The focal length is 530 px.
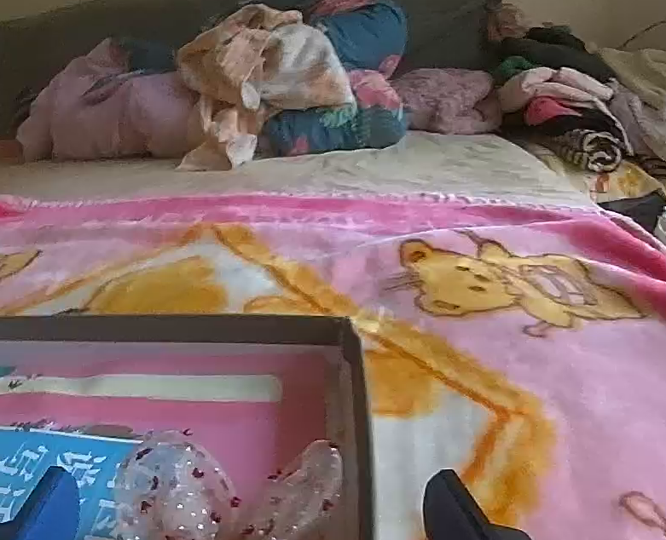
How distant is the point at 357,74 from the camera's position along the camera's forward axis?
1.148m

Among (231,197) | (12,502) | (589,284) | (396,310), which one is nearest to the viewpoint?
(12,502)

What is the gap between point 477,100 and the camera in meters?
1.558

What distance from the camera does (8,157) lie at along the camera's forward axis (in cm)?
155.8

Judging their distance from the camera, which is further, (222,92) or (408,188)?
(222,92)

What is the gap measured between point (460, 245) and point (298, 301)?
19.2 centimetres

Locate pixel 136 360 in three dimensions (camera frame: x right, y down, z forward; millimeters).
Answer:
(-119, 54, 299)

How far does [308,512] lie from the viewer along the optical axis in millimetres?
164

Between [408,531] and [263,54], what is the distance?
109.8cm

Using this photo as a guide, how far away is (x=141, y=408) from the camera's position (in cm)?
26.5

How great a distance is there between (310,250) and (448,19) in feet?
5.361

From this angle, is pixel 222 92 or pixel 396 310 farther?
pixel 222 92

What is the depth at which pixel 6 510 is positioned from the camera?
18.1 cm

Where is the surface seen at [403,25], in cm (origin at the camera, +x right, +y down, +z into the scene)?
(20.7, -66.0, 129.5)

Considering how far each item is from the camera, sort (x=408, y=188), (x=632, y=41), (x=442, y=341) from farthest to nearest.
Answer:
(x=632, y=41) → (x=408, y=188) → (x=442, y=341)

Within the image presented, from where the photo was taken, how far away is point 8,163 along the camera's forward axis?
1414mm

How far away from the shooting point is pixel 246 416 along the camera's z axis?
264mm

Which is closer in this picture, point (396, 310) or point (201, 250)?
point (396, 310)

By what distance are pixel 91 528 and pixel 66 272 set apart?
0.338 meters

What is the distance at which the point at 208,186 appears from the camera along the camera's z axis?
0.878 metres

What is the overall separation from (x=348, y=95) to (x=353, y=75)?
0.262 ft

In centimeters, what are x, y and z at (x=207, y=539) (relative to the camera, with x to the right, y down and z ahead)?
(-4.0, 9.0, 15.5)

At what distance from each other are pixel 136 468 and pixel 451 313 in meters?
0.269
